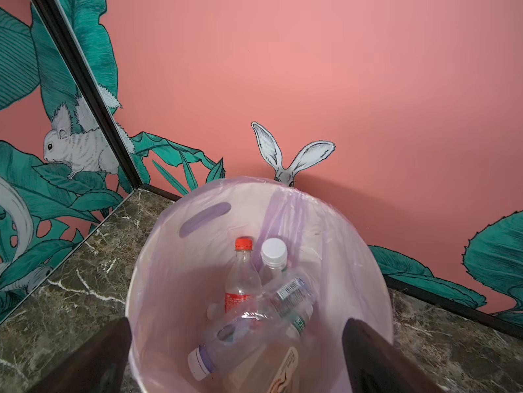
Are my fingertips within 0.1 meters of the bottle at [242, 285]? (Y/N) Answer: N
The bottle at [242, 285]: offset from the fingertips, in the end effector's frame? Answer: 0.016 meters to the right / 0.182 meters down / 0.200 meters forward
